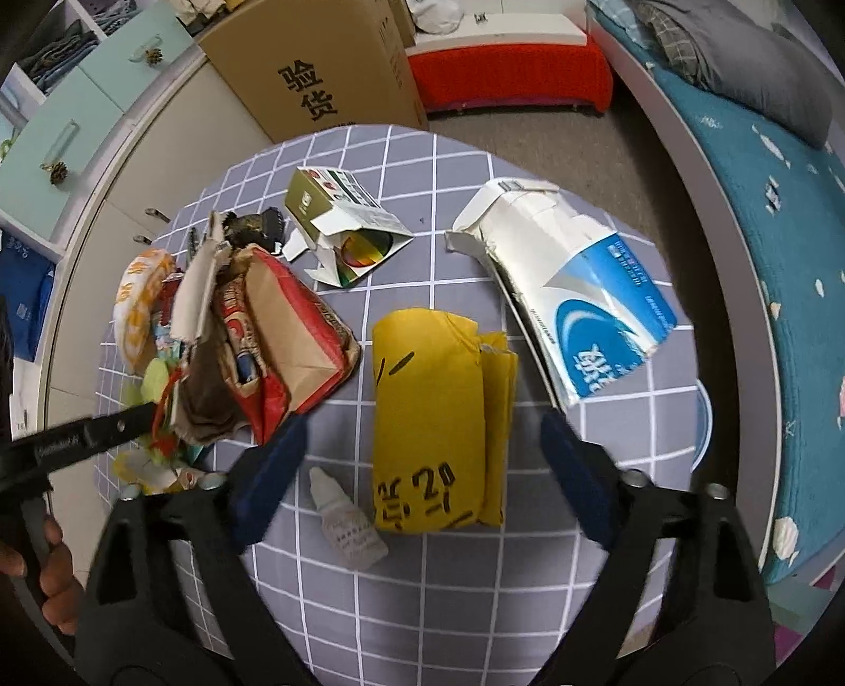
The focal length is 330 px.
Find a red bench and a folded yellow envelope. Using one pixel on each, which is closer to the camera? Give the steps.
Red bench: pixel (507, 69), depth ≈ 88.5 cm
Folded yellow envelope: pixel (433, 416), depth ≈ 11.7 cm
Comparison: 11.7 < 88.5
Closer: folded yellow envelope
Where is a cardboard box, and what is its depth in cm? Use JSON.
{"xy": [316, 69], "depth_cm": 62.6}
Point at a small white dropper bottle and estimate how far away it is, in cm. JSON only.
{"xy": [346, 522], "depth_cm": 13.2}
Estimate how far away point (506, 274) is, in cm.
15.0
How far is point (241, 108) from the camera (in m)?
0.71
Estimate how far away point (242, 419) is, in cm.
16.2
